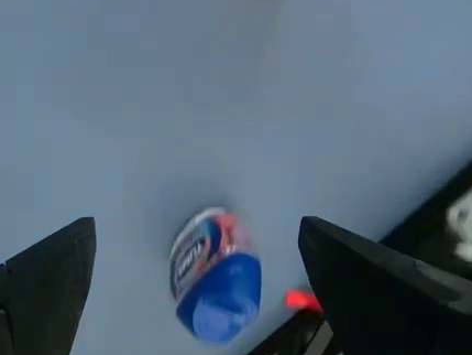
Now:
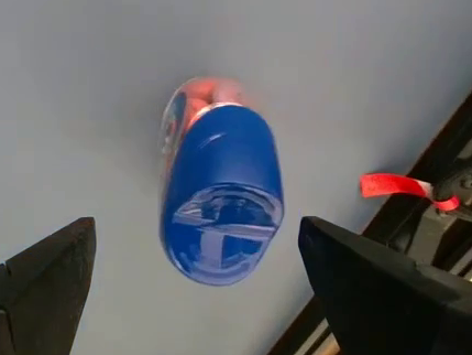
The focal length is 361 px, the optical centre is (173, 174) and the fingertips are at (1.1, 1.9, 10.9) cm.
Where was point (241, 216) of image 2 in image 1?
[234, 307]
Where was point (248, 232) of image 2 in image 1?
[236, 317]
